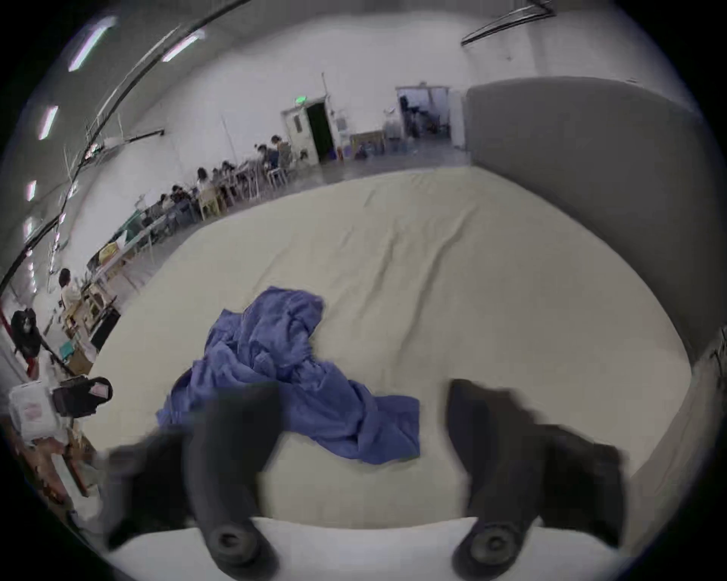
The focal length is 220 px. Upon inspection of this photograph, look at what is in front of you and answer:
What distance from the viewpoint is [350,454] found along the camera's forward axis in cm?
19.5

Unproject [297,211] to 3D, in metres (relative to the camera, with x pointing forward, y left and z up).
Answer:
(0.885, 0.293, 0.351)

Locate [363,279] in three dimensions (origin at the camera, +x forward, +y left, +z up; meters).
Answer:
(0.438, -0.001, 0.023)

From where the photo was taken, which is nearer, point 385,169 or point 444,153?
point 385,169

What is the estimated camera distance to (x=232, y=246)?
772 millimetres

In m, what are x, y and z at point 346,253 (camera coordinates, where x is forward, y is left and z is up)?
(0.527, 0.041, 0.092)

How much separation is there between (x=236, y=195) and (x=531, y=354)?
6430 millimetres

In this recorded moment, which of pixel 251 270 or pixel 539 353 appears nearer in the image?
pixel 539 353

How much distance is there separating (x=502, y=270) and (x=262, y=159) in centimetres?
562.4

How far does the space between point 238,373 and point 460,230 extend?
0.564 m

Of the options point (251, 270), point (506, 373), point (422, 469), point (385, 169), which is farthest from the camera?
point (385, 169)

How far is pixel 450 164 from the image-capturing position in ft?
11.913

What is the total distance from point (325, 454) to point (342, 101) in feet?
24.414

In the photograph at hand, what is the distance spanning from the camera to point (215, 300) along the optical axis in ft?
1.631

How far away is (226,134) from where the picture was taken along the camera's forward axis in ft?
16.203

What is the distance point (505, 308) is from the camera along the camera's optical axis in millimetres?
312

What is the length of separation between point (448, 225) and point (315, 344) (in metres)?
0.459

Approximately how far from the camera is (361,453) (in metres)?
0.192

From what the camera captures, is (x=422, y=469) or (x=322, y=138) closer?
(x=422, y=469)

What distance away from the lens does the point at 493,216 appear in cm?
54.8

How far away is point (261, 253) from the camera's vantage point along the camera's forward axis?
2.082 ft

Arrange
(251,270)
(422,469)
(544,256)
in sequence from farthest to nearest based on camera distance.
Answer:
(251,270)
(544,256)
(422,469)

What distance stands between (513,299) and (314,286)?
1.282 ft
